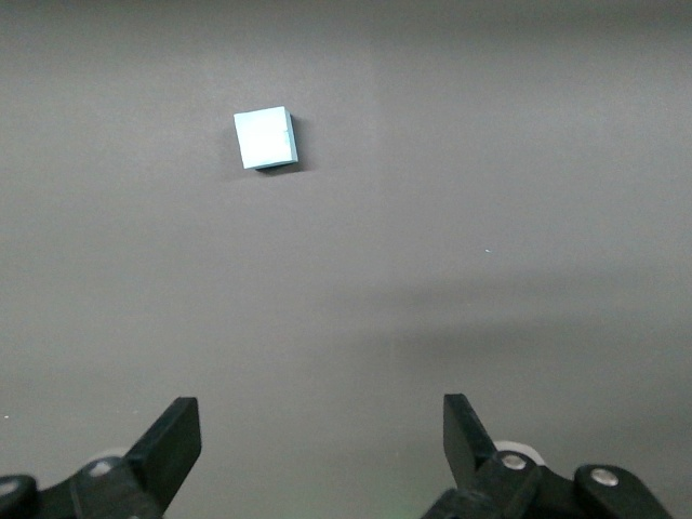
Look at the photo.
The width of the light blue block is 6.4 cm.
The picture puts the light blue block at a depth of 48.5 cm.
